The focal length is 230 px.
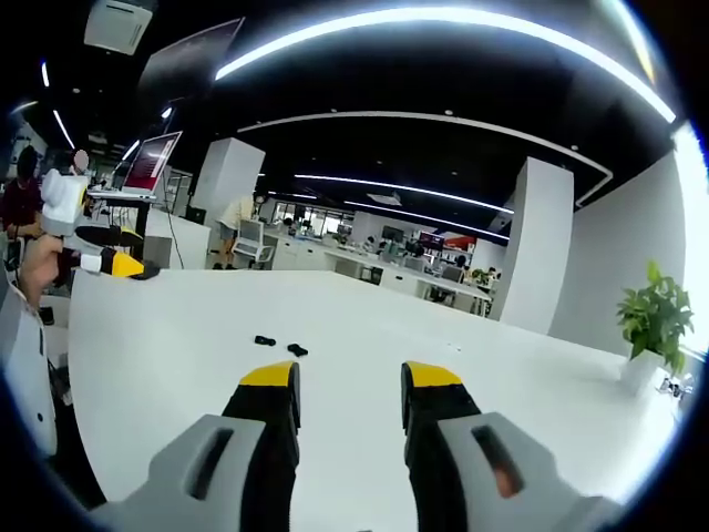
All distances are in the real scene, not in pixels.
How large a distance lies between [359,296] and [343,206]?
13.250 ft

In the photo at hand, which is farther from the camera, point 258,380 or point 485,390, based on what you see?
point 485,390

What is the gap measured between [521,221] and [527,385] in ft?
9.386

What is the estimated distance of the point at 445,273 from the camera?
12.597 ft

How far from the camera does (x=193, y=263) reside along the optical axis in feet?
5.792

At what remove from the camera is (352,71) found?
1.976 meters

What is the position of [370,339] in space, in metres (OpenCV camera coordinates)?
(0.033, 0.152, 0.464)

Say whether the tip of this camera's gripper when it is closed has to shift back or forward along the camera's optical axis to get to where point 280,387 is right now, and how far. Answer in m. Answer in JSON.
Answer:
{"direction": "back", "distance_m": 0.048}

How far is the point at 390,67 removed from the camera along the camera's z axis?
5.830 feet

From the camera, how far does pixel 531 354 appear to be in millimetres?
528

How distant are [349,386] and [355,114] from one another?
3363mm

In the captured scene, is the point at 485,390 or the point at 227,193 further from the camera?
the point at 227,193

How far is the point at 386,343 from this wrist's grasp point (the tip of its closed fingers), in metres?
0.351

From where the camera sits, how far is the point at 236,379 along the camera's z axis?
0.746ft

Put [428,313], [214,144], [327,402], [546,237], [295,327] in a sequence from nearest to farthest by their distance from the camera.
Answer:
[327,402], [295,327], [428,313], [546,237], [214,144]

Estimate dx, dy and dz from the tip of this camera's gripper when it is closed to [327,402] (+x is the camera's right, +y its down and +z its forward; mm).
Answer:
(-43, 104, 110)

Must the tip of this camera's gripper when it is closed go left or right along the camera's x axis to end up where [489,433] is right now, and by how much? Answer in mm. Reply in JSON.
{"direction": "right", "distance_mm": 26}

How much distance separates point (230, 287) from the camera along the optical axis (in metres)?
0.549

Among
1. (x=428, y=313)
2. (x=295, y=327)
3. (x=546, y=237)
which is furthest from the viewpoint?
(x=546, y=237)

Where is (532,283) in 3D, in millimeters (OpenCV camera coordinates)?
(2159, 215, 2247)

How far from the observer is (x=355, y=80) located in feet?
6.988

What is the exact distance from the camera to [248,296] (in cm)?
52.7

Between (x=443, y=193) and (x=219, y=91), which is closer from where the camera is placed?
(x=219, y=91)

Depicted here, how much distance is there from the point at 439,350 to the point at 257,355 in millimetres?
369

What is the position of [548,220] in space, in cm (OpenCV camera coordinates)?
(246.2, -57.6, 217.1)

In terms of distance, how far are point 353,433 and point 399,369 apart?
0.586 ft

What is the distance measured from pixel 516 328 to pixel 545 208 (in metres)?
2.400
